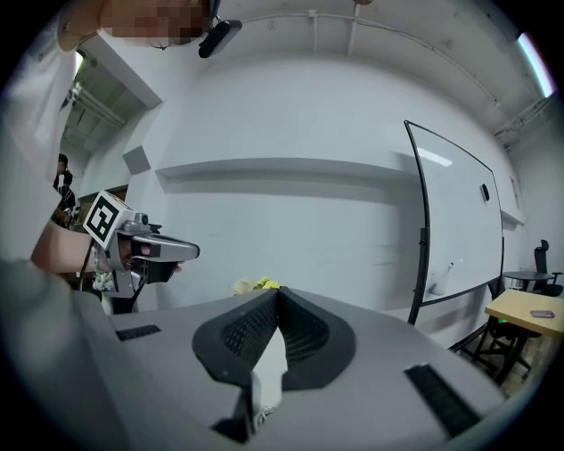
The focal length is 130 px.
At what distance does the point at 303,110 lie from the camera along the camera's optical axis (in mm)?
721

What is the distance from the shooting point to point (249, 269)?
0.805 m

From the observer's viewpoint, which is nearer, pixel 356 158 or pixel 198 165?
pixel 356 158

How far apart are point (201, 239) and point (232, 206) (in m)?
0.321

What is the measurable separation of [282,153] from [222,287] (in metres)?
0.911

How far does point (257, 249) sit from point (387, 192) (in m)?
0.940

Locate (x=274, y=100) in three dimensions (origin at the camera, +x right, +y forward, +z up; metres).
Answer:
(-0.051, 0.752, 0.897)

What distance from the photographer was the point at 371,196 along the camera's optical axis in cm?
77.6

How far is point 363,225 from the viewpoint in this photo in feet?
2.513

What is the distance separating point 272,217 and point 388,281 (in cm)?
87.4

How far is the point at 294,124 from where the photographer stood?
2.329 ft

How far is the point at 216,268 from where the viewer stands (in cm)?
82.7

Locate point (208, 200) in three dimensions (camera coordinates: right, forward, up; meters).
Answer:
(-0.521, 0.883, 0.174)

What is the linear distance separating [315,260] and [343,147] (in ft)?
2.227

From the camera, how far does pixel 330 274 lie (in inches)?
29.78

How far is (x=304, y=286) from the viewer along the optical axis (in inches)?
30.06

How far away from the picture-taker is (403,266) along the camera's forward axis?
70.6 centimetres

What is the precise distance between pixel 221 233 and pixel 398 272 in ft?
3.982

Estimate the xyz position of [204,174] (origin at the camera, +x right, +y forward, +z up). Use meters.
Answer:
(-0.595, 0.911, 0.392)
